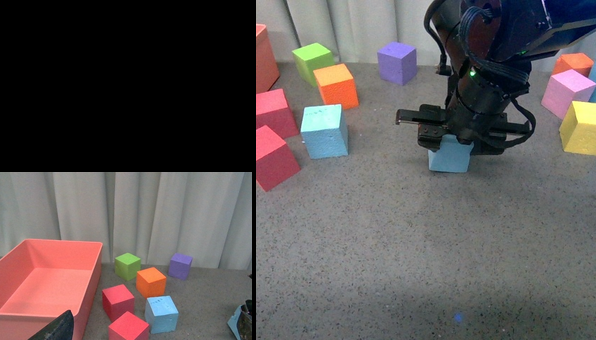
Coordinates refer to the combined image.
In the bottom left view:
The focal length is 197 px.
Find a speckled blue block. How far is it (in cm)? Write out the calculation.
Position in the image: (161, 315)
Opposite edges: (159, 296), (163, 332)
Size in pixels = sqrt((163 - 159)^2 + (332 - 296)^2) = 36 px
True size: about 8.4 cm
Depth = focal length * true size / size in pixels = 197 * 8.4 / 36 = 46.0 cm
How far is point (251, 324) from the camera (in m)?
0.088
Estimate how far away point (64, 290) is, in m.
0.569
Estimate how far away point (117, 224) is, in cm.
64.2
